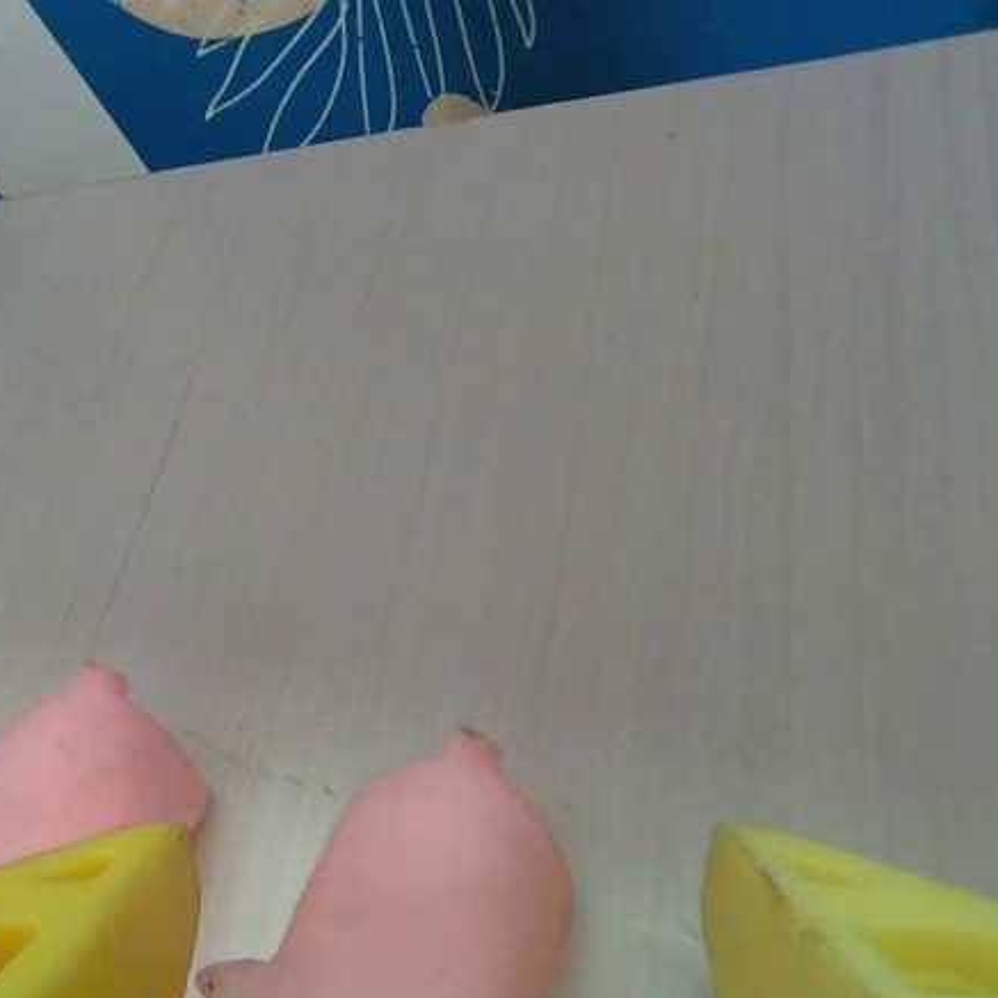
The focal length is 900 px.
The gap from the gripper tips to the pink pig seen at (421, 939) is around 0.8 centimetres.
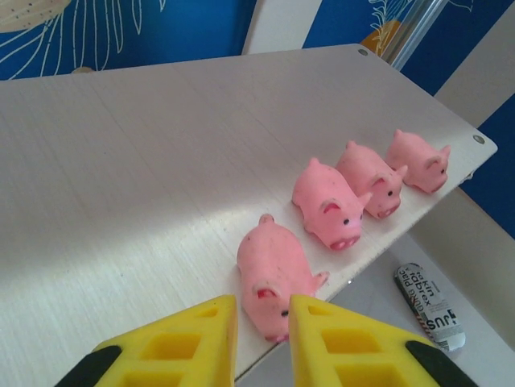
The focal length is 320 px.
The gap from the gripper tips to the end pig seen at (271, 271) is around 3.1 centimetres.
